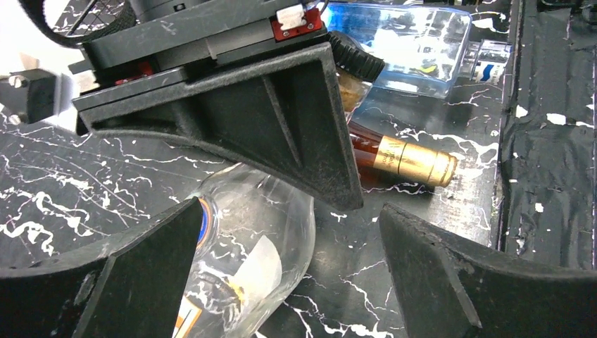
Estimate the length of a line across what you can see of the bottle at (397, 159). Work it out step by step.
Actual span ≈ 2.8 cm
Opposite edges: (393, 172), (404, 140)
Apparent span = √((404 - 393)² + (172 - 140)²) = 34 px
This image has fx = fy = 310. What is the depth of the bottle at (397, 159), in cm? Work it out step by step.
Distance = focal length × actual span / apparent span = 310 × 2.8 / 34 = 25.5 cm
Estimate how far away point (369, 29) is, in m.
0.276
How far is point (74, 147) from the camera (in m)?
0.419
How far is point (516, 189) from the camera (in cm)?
27.1
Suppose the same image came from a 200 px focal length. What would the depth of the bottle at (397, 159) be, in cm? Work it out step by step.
Distance = focal length × actual span / apparent span = 200 × 2.8 / 34 = 16.5 cm
